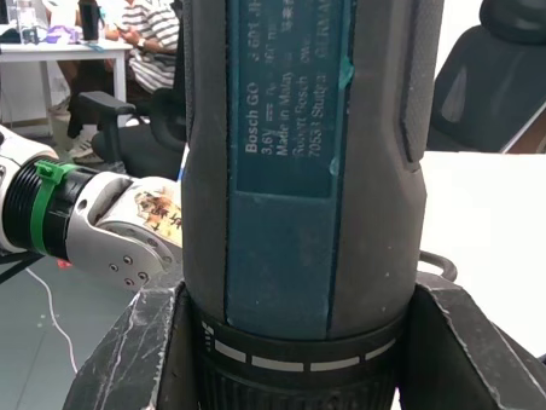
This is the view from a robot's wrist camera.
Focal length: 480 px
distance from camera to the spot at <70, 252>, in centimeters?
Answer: about 25.2 cm
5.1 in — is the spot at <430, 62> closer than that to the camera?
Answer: yep
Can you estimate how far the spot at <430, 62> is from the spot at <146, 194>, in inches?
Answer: about 7.9 in
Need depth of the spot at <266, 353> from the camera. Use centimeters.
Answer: about 6.9 cm
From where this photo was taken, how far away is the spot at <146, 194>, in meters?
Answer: about 0.246 m
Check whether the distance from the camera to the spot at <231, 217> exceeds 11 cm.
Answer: nope
